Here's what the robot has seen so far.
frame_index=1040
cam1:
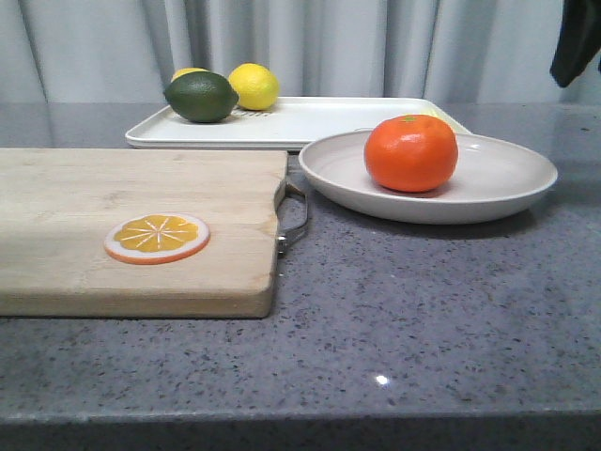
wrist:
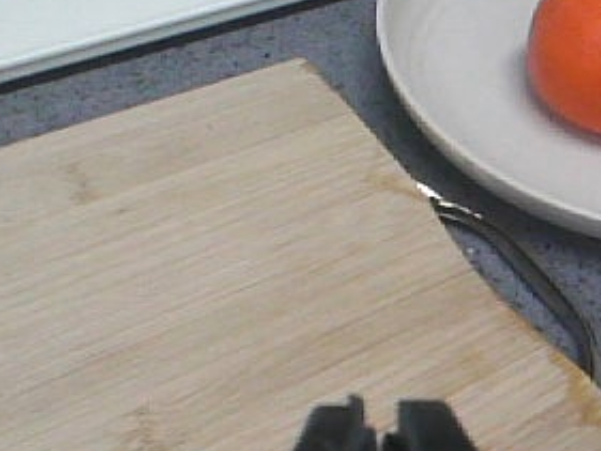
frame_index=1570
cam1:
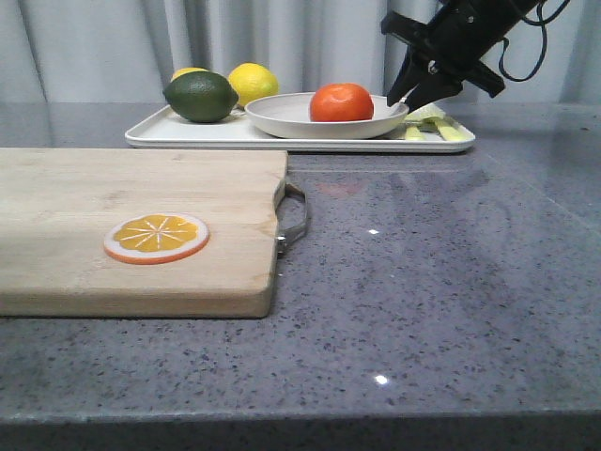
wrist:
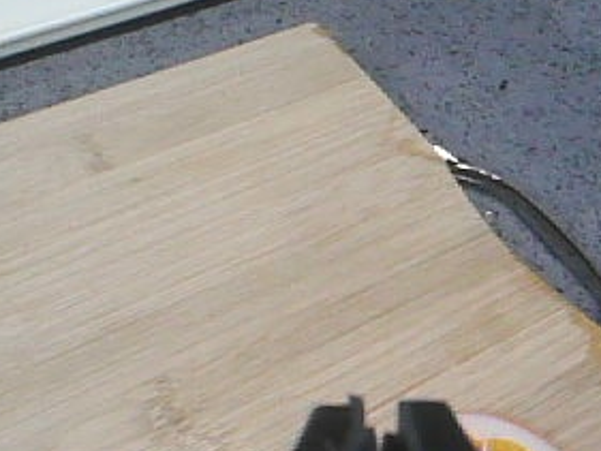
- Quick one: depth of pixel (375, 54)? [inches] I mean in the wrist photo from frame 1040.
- 16.5 in
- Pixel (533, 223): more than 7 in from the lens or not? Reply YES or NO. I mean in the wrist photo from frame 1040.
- YES
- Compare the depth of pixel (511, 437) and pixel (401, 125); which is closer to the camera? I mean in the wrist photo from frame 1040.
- pixel (511, 437)
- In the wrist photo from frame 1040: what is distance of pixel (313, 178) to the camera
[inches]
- 13.6 in
